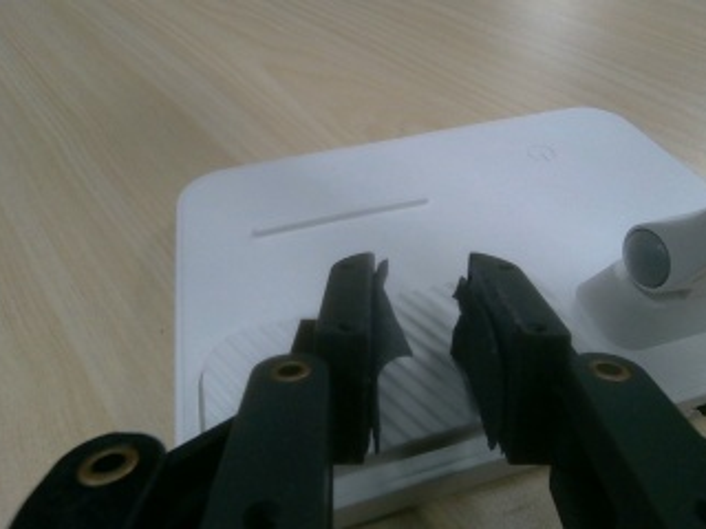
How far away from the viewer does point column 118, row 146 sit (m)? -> 0.209 m
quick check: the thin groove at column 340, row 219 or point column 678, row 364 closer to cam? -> point column 678, row 364
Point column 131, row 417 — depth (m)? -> 0.128 m
